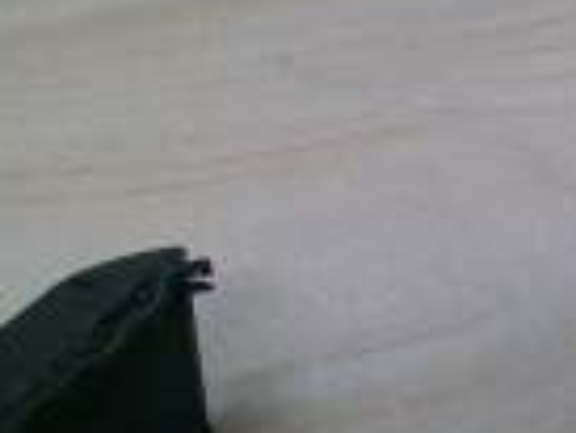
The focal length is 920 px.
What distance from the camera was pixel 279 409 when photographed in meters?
0.105

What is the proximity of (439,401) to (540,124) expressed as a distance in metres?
0.039

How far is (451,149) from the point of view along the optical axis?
116 mm

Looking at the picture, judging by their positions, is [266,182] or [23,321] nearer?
[23,321]

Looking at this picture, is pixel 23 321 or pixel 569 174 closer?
pixel 23 321

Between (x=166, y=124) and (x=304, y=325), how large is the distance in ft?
0.117

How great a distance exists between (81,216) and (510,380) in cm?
5.8

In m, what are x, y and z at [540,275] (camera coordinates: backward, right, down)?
(-0.105, 0.030, 0.007)

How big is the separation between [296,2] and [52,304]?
0.215 feet

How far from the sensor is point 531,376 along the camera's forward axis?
0.099 meters

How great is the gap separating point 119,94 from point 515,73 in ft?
0.174

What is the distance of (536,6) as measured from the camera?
0.125 metres

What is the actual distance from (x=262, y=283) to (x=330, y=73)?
1.25 inches

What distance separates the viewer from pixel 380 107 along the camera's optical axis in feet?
0.400

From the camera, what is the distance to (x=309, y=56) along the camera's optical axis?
129 millimetres

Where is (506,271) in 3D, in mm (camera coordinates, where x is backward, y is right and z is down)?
(-106, 26, 6)

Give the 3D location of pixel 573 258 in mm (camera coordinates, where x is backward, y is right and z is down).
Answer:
(-105, 34, 5)

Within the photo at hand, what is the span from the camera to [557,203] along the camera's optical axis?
0.358ft

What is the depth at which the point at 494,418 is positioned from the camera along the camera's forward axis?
3.86 inches

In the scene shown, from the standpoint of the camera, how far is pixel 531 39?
122 mm
